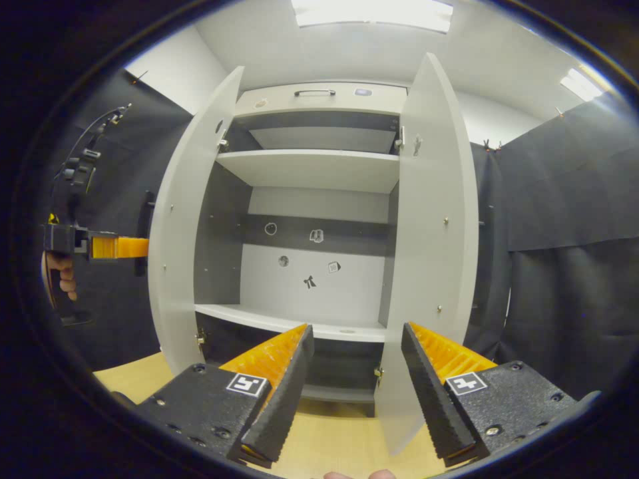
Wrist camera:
- farther of the surface at column 188, row 263 and the surface at column 253, row 268: the surface at column 253, row 268
- the surface at column 275, row 389 depth: 0.071 metres
- Euclidean distance the surface at column 481, row 324 to the surface at column 253, row 268: 1.127 metres
